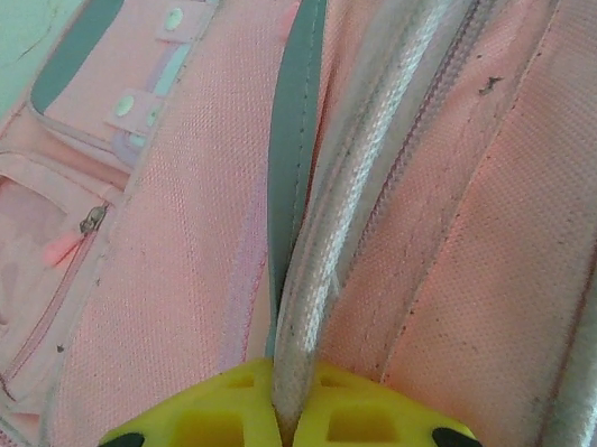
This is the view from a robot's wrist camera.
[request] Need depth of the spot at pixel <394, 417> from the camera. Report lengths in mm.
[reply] 68 mm.
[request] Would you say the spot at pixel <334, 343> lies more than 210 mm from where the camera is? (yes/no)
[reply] No.
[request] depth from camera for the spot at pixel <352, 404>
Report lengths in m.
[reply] 0.072 m.
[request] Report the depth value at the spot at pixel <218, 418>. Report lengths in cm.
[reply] 7.1 cm.
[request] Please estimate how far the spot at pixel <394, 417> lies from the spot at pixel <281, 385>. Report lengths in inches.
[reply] 0.8 in.
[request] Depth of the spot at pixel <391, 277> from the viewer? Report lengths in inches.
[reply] 3.5 in.
